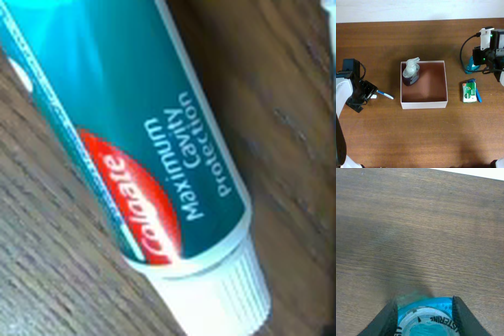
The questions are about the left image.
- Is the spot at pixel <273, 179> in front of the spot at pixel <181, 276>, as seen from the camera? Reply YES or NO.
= NO
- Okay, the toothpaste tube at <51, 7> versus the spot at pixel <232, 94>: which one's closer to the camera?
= toothpaste tube at <51, 7>
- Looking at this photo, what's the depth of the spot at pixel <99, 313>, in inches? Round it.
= 5
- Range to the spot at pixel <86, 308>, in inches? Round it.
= 5
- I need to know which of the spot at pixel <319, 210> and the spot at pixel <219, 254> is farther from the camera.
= spot at pixel <319, 210>
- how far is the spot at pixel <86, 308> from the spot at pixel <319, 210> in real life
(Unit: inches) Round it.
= 2
